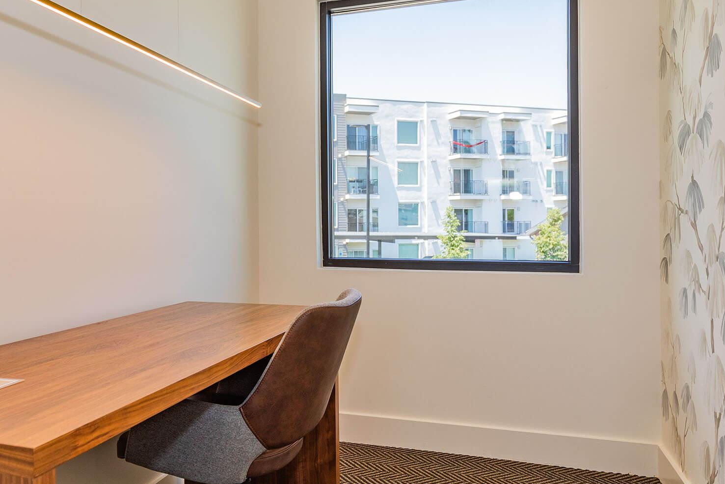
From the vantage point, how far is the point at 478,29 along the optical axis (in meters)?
3.12

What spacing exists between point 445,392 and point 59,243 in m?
1.95

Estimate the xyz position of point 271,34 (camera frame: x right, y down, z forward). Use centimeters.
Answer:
(-49, -108, 325)

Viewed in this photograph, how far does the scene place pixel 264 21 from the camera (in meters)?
3.26

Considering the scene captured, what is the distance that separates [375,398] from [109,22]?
2.08 metres

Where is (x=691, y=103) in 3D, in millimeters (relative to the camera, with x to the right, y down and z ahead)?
(1113, -466, 2291)

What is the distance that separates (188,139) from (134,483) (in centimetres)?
136

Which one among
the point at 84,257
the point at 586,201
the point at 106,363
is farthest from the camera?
the point at 586,201

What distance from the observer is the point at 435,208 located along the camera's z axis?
125 inches

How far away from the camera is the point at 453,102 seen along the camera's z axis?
125 inches

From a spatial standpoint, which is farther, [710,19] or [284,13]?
[284,13]

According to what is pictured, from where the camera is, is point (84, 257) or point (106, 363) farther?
point (84, 257)

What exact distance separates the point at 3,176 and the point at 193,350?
705 millimetres

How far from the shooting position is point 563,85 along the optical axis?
3008 millimetres

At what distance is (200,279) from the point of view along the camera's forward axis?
8.60 ft

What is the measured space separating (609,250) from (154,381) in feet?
7.31

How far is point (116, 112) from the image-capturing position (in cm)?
205

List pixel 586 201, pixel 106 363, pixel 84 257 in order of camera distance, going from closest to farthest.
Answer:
pixel 106 363, pixel 84 257, pixel 586 201

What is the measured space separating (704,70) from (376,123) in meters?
1.51

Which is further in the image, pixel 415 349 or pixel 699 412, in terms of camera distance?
pixel 415 349

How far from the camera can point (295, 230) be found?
3214 mm

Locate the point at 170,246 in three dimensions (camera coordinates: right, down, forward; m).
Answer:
(-0.77, 0.02, 2.38)

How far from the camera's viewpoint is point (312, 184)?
3190 mm
